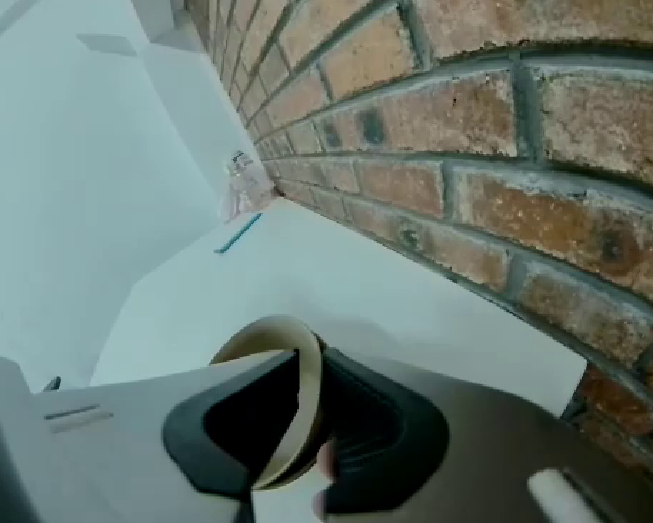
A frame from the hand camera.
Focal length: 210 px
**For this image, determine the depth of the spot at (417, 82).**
11.1 centimetres from the camera.

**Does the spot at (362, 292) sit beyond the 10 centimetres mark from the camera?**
yes

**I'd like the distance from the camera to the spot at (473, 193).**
Roughly 13.3 centimetres.

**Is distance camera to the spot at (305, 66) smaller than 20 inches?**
yes

